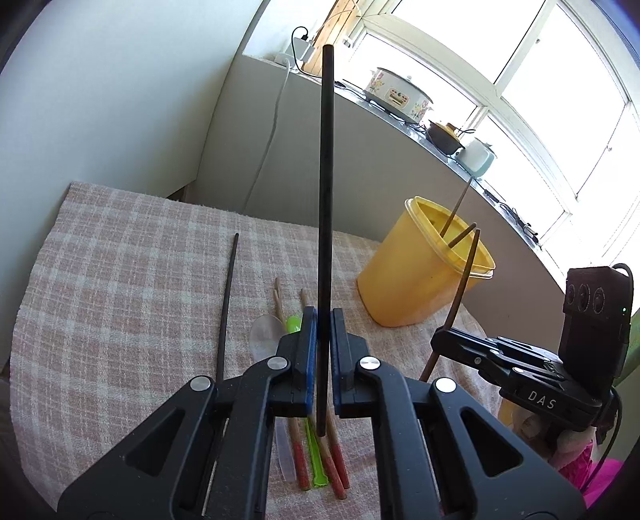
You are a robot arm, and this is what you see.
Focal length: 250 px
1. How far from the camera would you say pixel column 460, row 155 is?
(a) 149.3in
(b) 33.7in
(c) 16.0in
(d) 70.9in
b
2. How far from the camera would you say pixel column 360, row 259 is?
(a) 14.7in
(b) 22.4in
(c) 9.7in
a
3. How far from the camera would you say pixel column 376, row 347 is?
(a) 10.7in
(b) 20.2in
a
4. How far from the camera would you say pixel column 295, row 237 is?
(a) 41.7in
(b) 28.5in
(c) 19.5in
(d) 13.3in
d
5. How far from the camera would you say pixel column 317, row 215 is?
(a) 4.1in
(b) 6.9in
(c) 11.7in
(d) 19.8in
d
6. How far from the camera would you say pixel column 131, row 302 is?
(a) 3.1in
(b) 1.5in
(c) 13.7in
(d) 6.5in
d
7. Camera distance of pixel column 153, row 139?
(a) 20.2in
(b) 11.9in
b
